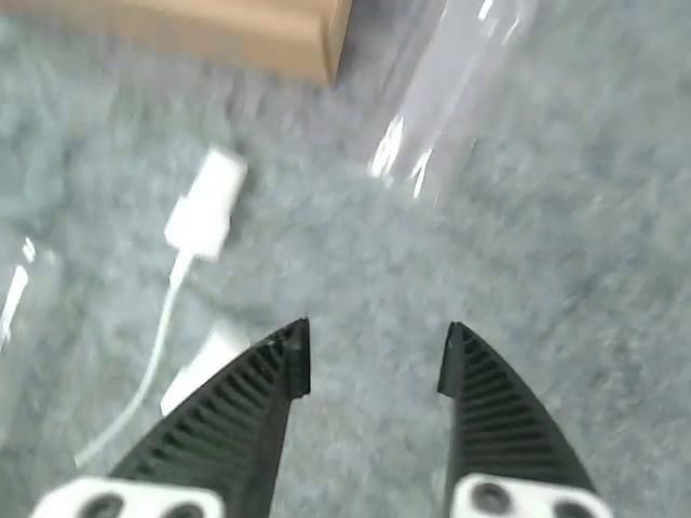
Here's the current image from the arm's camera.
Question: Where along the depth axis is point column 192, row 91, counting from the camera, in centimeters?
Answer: 21.8 centimeters

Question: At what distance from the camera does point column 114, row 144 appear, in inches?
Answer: 8.6 inches

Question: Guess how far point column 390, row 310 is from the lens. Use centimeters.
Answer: 21.8 centimeters

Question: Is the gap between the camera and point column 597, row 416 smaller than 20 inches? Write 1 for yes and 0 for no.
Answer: 1

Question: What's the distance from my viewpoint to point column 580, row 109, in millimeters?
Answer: 219 millimeters

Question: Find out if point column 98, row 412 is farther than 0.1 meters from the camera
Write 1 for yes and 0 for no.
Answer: 1

